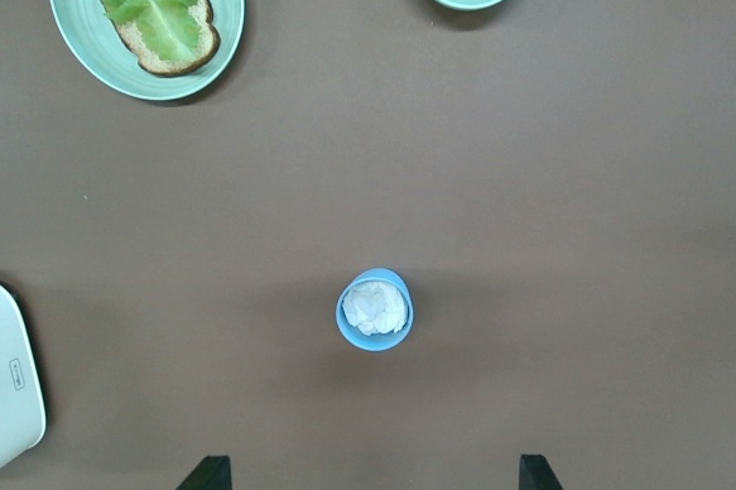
Counting only the direction the gripper points, the blue cup at 366,341 is ahead of the jaw tips by 35.3 cm.
The horizontal offset in the image from the tool tip to the blue cup at 366,341 is 3.4 cm to the left.
